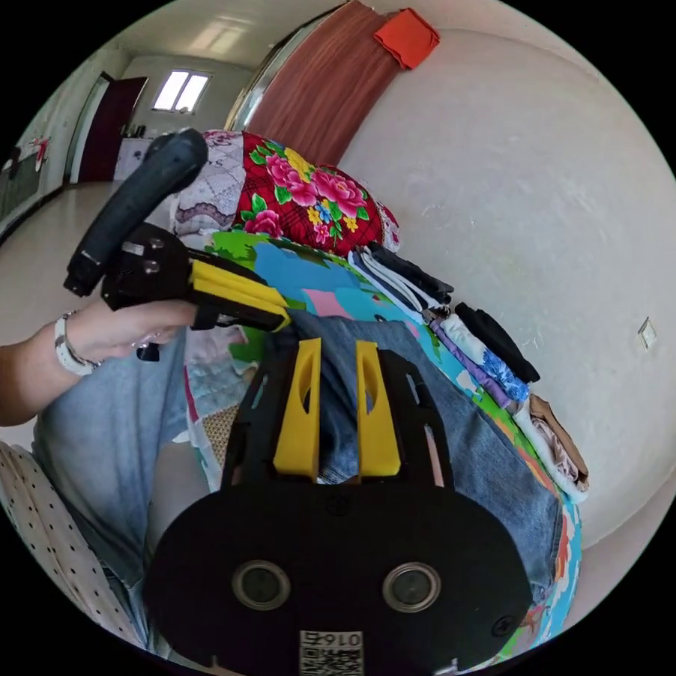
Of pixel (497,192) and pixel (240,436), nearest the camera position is pixel (240,436).
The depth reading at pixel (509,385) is 56.8 cm.
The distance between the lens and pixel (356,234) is 91.5 cm.
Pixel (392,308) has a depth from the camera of 75.2 cm.
